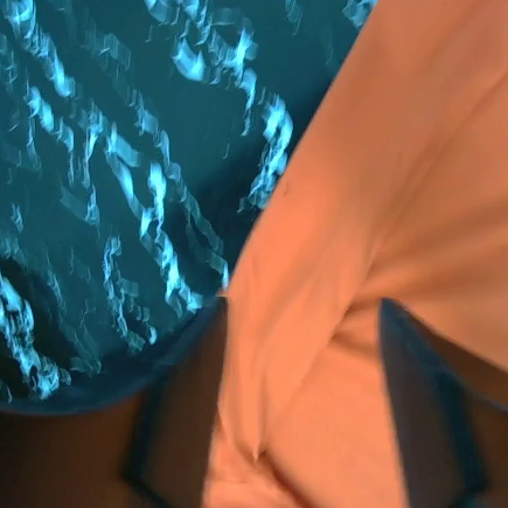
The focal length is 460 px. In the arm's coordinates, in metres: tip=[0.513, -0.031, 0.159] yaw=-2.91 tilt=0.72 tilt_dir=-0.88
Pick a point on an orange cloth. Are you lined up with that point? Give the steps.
Orange cloth: pixel (480, 178)
Going straight down, the gripper lands at: (390, 229)
Offset right in the image ≈ 0.050 m
Offset up in the image ≈ 0.032 m
Image right, in the arm's axes = (cos(yaw), sin(yaw)) = (cos(-2.91), sin(-2.91)) = (-0.973, -0.230)
Image up, in the arm's axes = (-sin(yaw), cos(yaw)) = (0.230, -0.973)
Move = offset right × image right + offset up × image up = 0.050 × (-0.973, -0.230) + 0.032 × (0.230, -0.973) = (-0.041, -0.043) m
Target = tip + move = (0.513, -0.031) + (-0.041, -0.043) = (0.472, -0.074) m
Distance to move = √((-0.041)² + (-0.043)²) = 0.059 m
Lined up (within 0.02 m)? 0.059 ≥ 0.02, so no
